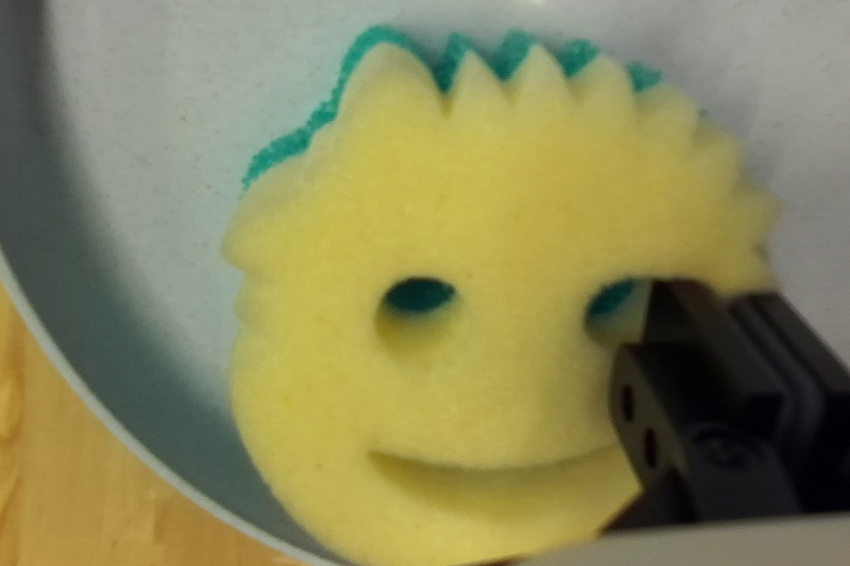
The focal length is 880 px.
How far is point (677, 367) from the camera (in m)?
0.137
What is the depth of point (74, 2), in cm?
15.1
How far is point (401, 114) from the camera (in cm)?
13.0
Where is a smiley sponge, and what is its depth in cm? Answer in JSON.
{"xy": [509, 182], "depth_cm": 13.6}
